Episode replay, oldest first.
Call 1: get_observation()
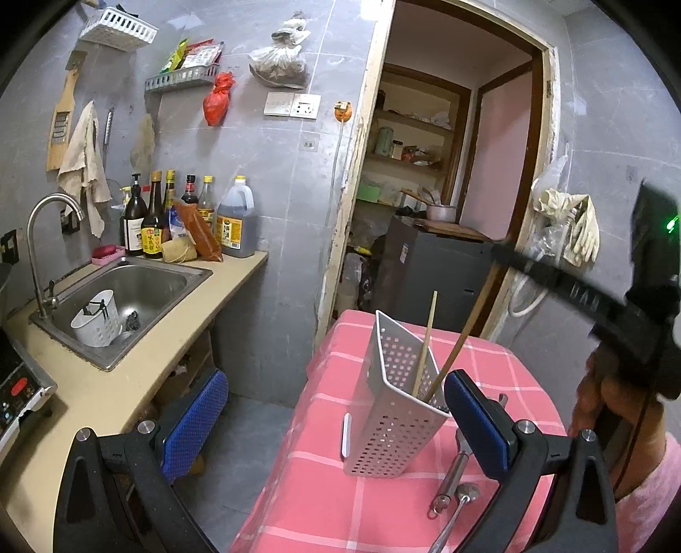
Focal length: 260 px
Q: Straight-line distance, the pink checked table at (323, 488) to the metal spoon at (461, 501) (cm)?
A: 16.6
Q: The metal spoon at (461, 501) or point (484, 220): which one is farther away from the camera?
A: point (484, 220)
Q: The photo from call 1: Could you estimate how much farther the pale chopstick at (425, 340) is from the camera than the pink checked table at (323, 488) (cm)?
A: 6.4
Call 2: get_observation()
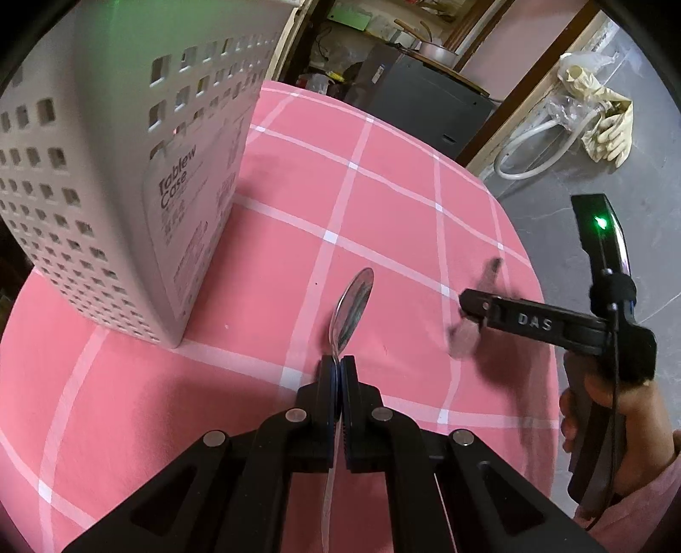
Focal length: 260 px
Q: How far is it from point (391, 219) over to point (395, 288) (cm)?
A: 7.4
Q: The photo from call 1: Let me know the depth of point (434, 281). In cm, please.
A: 125.8
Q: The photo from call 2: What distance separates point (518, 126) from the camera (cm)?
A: 51.6
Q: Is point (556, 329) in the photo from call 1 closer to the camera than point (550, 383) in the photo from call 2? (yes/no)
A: no
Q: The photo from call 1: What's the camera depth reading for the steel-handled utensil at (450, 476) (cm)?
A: 24.3
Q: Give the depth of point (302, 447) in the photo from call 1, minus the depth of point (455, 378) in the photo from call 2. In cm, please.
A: 12.4
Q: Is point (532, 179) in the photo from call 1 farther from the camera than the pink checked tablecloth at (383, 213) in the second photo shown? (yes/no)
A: yes
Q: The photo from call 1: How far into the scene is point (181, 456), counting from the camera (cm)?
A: 6.3
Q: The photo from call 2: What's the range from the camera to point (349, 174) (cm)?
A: 22.8
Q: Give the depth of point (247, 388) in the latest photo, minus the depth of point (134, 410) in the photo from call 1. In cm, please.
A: -13.6
